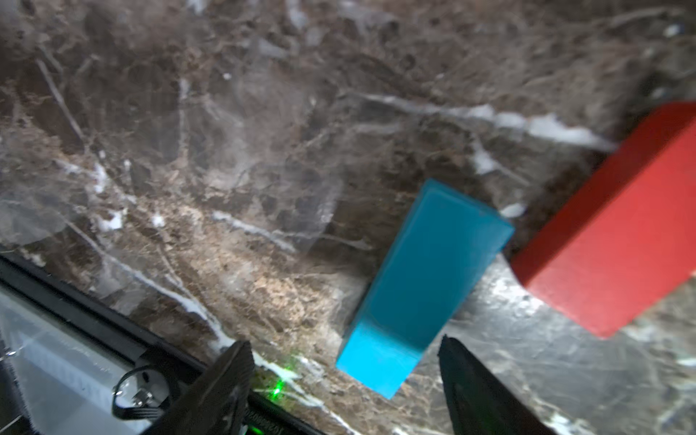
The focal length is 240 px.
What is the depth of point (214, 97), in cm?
10.7
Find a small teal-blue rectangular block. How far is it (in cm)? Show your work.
Pixel: (453, 236)
Edge pixels: (380, 269), (454, 311)
Span in pixels = sqrt((454 - 380)^2 + (311 - 269)^2) = 85 px
Physical span: about 3.0 cm
Depth = focal length * physical span / span in pixels = 240 * 3.0 / 85 = 8.5 cm
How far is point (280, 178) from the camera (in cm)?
11.0
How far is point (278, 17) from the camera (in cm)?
9.0
